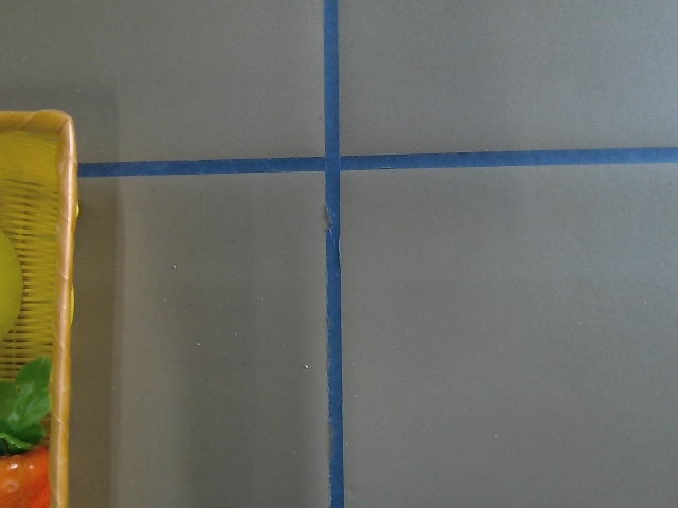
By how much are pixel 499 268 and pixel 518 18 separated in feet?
0.56

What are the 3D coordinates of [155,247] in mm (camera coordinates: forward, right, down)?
(347, -131, -4)

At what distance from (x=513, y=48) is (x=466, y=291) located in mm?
169

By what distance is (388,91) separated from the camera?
0.34 metres

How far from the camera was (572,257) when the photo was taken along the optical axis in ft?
1.09

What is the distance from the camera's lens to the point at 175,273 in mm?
346

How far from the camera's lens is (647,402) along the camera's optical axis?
332 mm

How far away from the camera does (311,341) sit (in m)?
0.34

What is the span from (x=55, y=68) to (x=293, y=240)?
0.697 ft

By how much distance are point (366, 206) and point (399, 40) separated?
0.12 meters

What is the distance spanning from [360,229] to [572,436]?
7.99 inches

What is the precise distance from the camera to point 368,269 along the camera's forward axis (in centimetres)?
34.1

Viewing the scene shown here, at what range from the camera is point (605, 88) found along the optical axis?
1.085 feet

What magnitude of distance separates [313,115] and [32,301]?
0.778ft

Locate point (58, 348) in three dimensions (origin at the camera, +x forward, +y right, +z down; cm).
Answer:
(28.4, -16.3, 5.6)

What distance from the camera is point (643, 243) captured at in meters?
0.33

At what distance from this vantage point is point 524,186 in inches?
13.17

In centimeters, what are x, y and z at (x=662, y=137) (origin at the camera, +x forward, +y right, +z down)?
(32.9, 21.7, -7.8)
